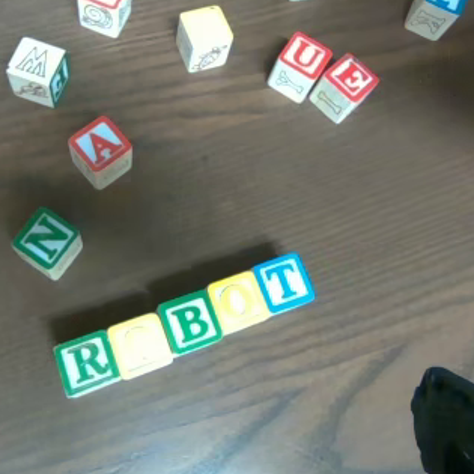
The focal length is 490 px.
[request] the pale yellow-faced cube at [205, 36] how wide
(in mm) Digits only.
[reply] 38
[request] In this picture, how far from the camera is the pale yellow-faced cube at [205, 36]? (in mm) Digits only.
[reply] 334
